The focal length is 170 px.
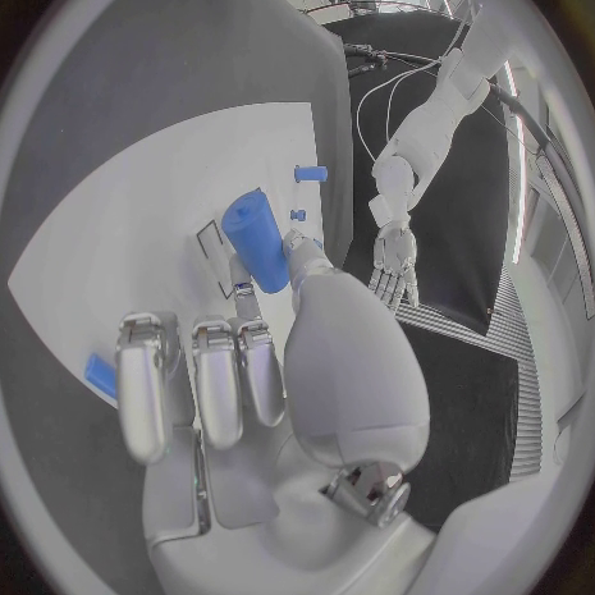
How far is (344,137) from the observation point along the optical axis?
463mm

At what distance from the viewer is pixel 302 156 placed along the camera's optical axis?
242mm

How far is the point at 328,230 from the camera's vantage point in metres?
0.424

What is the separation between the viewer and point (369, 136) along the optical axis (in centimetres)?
59.5

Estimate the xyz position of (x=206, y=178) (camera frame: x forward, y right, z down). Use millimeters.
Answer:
(117, -74, -79)

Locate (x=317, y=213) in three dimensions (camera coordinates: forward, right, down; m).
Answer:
(0.336, 0.042, -0.138)

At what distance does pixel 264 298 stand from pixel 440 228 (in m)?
1.020

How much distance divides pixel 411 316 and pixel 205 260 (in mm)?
1126

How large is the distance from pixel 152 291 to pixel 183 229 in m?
0.043

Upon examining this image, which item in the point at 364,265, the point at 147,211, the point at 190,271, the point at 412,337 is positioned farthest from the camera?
the point at 364,265

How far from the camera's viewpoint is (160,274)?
0.099 m

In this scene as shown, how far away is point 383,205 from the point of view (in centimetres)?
28.7

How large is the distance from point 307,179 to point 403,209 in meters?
0.199

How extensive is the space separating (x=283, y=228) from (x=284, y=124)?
120 millimetres

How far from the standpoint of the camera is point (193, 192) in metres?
0.110

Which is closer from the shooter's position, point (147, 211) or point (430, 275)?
point (147, 211)

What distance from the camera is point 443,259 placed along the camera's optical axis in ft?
2.591

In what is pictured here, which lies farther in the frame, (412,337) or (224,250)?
(412,337)

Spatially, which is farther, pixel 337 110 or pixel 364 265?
pixel 364 265

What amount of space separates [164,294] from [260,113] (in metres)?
0.182

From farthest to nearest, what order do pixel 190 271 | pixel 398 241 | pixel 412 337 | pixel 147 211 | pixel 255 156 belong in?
1. pixel 412 337
2. pixel 398 241
3. pixel 255 156
4. pixel 190 271
5. pixel 147 211

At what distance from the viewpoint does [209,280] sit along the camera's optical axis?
138 mm

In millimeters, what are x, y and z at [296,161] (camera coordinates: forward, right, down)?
(228, -1, -162)
